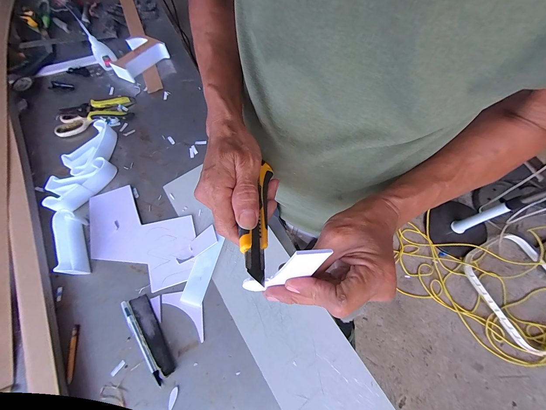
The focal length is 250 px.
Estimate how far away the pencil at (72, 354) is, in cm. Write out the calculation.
Edge pixels: (76, 324), (68, 384)
Physical size across the view ≈ 10.0 cm
Size in pixels = √((76 - 68)² + (384 - 324)²) = 61 px
Distance from the camera = focal length · physical size / size in pixels = 250 · 10.0 / 61 = 41.0 cm
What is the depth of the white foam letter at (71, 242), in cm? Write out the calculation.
Edge pixels: (69, 211), (72, 275)
Physical size across the view ≈ 11.9 cm
Size in pixels = √((72 - 69)² + (275 - 211)²) = 64 px
Distance from the camera = focal length · physical size / size in pixels = 250 · 11.9 / 64 = 46.5 cm
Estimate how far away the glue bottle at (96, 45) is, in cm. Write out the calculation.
Edge pixels: (68, 7), (117, 59)
Physical size across the view ≈ 17.8 cm
Size in pixels = √((117 - 68)² + (59 - 7)²) = 71 px
Distance from the camera = focal length · physical size / size in pixels = 250 · 17.8 / 71 = 62.7 cm
